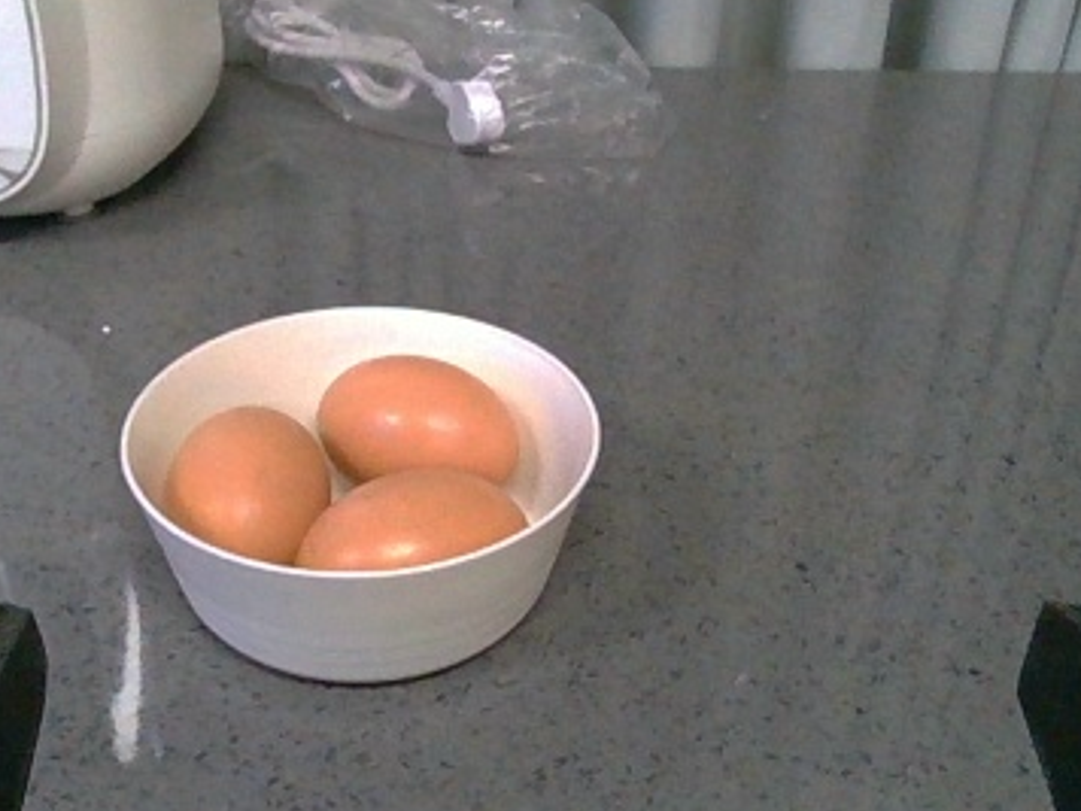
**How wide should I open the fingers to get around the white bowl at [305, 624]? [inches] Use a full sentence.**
The breadth of the white bowl at [305, 624] is about 4.3 inches.

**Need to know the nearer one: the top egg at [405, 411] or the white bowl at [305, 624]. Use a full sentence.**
From the camera's viewpoint, the closer of the top egg at [405, 411] and the white bowl at [305, 624] is the white bowl.

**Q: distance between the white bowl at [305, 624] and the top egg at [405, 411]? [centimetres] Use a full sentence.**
In the real scene, the white bowl at [305, 624] and the top egg at [405, 411] are separated by 7.5 centimetres, point to point.

